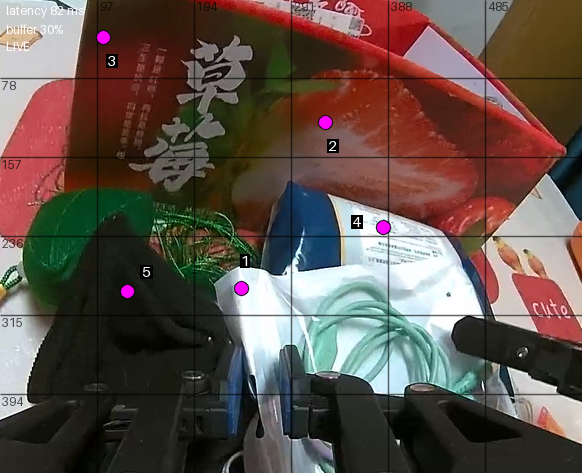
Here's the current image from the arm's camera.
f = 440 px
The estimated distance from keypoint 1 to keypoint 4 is 4.1 in.
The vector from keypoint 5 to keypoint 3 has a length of 4.1 in.
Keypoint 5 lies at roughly 5.1 in from the camera.
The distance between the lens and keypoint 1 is 6.3 in.
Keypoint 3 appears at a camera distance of 6.0 in.
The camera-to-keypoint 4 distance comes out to 9.1 in.
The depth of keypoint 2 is 8.2 in.
